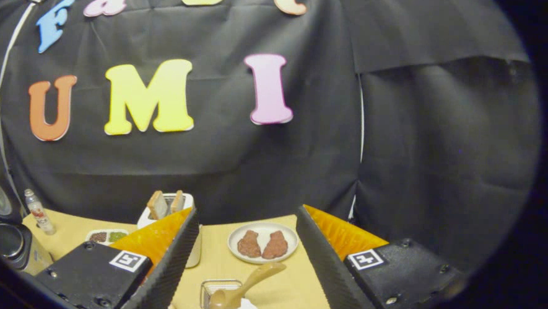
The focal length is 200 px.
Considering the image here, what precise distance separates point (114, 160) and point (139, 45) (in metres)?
0.526

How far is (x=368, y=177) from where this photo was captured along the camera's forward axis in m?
0.851

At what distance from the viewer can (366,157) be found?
2.819 feet

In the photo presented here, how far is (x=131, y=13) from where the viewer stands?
0.468 m

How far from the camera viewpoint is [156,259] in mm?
73

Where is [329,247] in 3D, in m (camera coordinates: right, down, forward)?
(0.032, 0.058, 0.095)

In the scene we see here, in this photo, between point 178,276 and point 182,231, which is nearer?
point 178,276

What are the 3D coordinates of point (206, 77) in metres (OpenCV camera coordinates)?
(-0.245, -0.323, 0.655)

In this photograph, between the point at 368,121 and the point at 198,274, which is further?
the point at 368,121

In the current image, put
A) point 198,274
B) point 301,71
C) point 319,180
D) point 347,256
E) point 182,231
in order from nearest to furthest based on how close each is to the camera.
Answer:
point 347,256, point 182,231, point 198,274, point 301,71, point 319,180

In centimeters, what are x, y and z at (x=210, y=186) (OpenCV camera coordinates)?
(-23.2, 13.8, 70.4)

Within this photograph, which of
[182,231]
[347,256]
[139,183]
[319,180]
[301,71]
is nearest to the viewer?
[347,256]

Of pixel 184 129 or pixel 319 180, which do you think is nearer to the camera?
pixel 184 129

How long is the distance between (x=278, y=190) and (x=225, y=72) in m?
0.562

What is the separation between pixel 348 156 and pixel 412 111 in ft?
1.214

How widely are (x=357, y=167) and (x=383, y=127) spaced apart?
0.251m

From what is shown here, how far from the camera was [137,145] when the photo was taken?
23.58 inches

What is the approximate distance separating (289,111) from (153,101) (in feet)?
1.686

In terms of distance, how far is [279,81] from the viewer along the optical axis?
2.364 feet

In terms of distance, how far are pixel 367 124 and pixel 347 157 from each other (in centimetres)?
19.1

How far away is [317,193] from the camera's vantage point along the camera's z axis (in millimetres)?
858

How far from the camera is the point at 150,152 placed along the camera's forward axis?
2.030ft

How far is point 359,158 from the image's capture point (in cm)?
89.0
